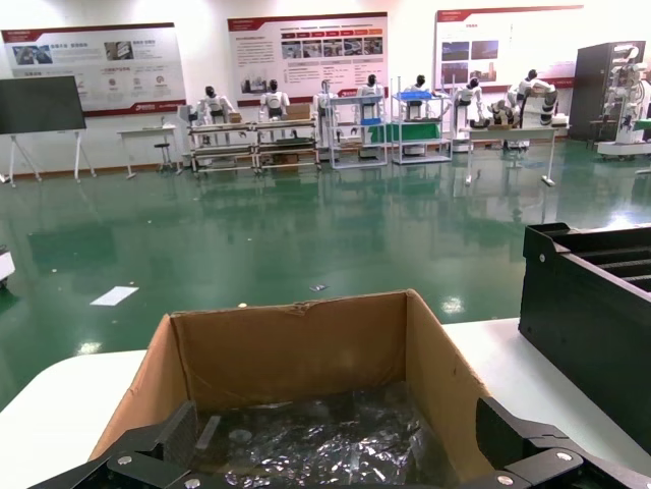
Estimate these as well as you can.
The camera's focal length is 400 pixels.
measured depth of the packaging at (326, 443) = 36.9cm
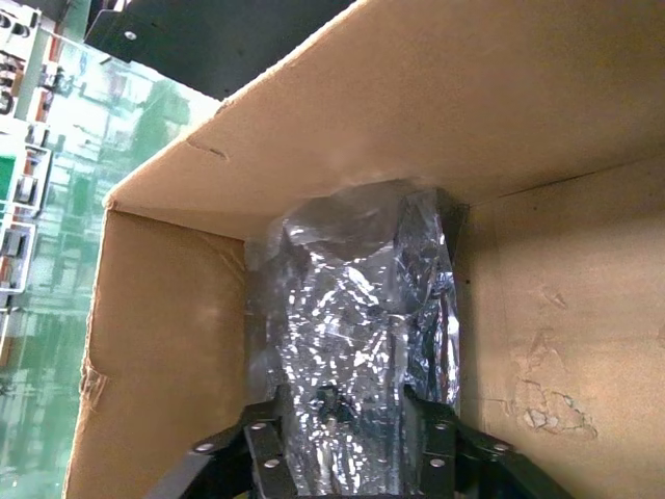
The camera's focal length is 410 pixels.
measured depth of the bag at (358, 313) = 21.0cm
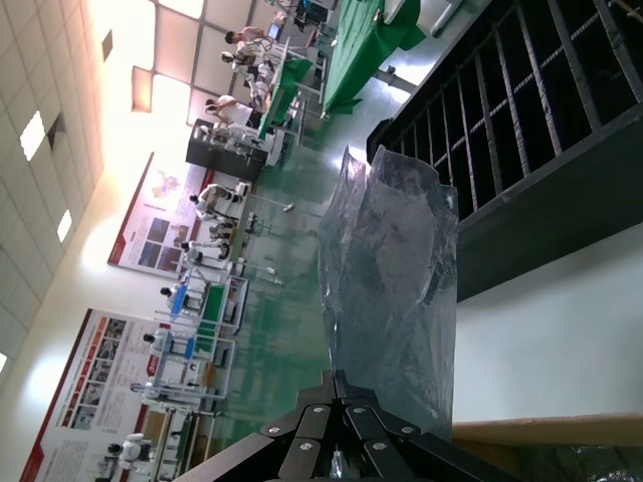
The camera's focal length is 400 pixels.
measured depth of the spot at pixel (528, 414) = 47.0cm
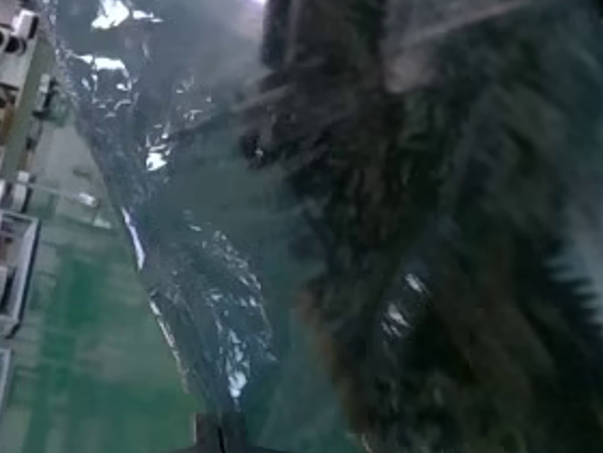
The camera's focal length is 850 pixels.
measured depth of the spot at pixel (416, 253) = 20.6cm
